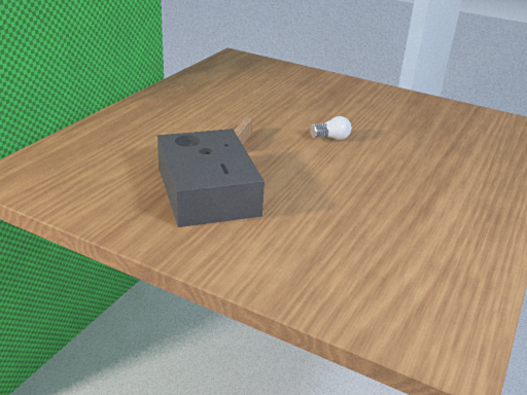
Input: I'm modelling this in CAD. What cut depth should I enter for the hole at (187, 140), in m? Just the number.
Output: 0.012
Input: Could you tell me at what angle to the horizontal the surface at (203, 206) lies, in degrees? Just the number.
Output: 90
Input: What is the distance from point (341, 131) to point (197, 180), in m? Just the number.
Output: 0.351
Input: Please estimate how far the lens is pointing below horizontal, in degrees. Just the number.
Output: 32
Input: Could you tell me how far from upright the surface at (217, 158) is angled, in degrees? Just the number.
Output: 90
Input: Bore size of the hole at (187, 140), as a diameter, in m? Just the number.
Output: 0.040
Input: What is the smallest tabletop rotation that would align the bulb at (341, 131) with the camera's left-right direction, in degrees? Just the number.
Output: 20
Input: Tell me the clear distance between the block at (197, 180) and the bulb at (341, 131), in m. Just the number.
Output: 0.165
